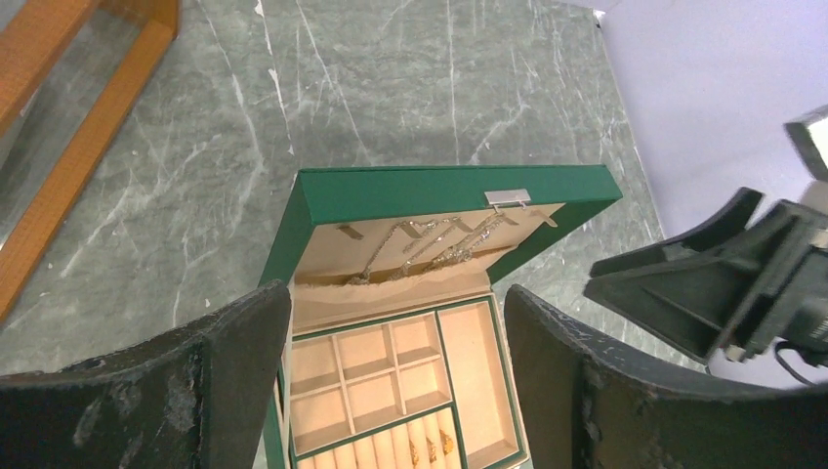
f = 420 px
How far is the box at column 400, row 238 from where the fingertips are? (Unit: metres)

0.14 metres

